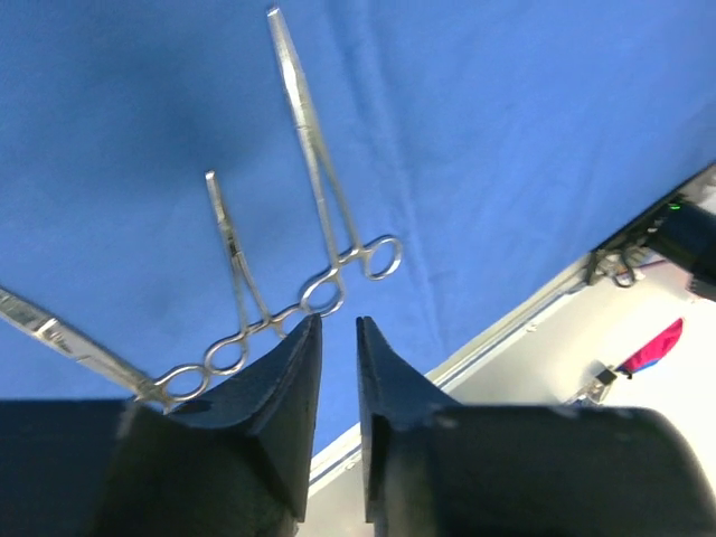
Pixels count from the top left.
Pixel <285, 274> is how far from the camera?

around 231 millimeters

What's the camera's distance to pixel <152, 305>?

around 198 millimeters

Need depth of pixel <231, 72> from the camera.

around 154 millimeters

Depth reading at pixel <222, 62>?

around 151 millimeters

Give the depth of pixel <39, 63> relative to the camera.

around 125 millimeters

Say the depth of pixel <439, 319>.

around 351 millimeters

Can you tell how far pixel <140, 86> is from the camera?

around 142 millimeters

